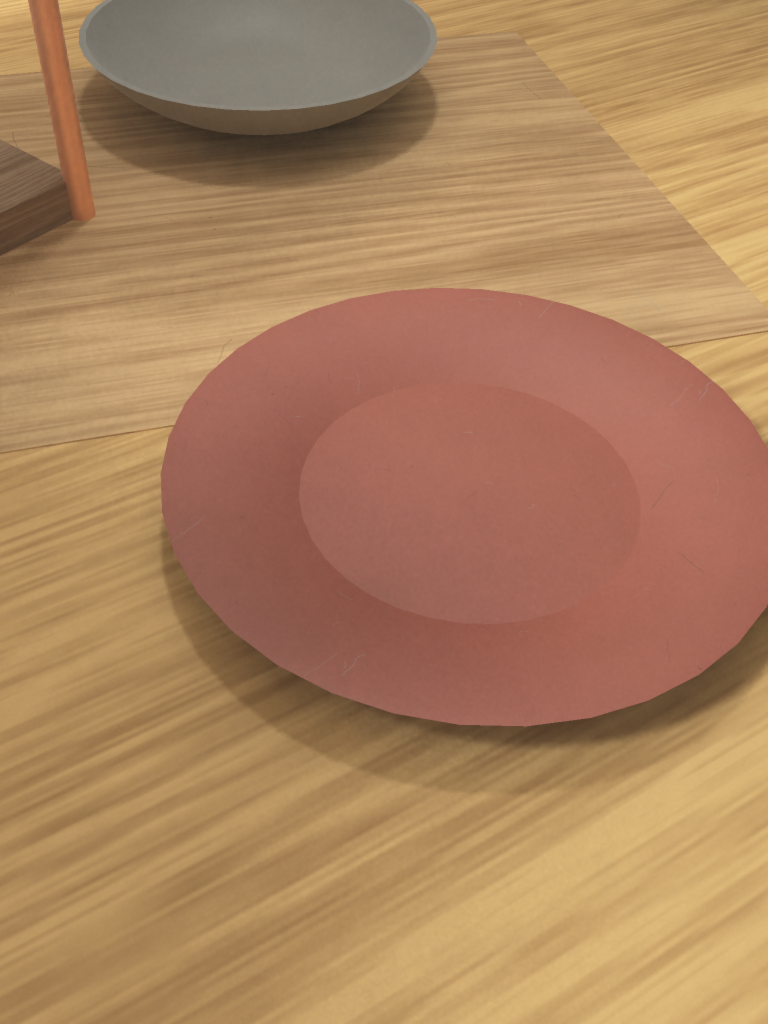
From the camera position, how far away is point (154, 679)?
27.2 cm

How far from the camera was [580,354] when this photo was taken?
35.2 cm

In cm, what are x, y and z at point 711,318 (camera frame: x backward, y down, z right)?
(-38.8, -7.0, 11.8)

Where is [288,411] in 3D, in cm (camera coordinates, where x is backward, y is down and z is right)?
(-33.1, -3.1, -2.9)

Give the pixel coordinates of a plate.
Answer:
(471,506)

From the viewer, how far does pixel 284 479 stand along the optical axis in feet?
1.031

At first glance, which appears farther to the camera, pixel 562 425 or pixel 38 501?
pixel 562 425

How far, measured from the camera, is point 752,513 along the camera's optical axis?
0.300 m

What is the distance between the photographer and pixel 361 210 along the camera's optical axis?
1.419 ft

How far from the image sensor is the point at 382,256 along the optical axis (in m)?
0.409

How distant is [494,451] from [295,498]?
6.3cm

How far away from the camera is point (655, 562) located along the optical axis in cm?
29.4

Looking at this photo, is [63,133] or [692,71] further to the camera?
[692,71]

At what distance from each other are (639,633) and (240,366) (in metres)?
0.148

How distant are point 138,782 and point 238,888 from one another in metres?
0.036

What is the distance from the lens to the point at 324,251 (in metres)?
0.411

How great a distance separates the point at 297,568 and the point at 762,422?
6.48 inches
